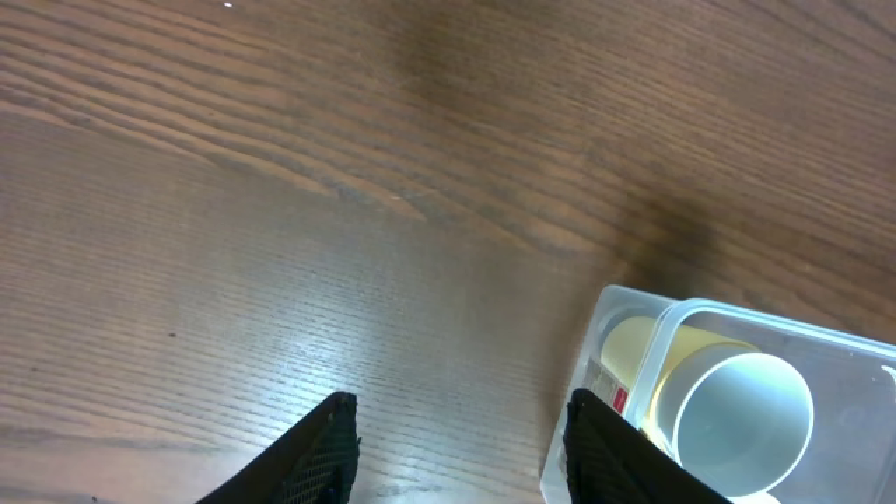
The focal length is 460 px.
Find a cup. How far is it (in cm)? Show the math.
Position in the image: (735, 412)
Opposite edges: (670, 372), (799, 458)
Apparent size = √((799 − 670)² + (458 − 372)²) = 155 px
Actual size ≈ 8.4 cm
Depth = focal length × actual size / apparent size = 460 × 8.4 / 155 = 24.9 cm
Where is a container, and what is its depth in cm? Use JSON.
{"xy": [844, 471], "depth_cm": 36.9}
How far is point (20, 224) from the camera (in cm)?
26.8
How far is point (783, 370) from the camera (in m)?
0.230
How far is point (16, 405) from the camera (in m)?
0.281
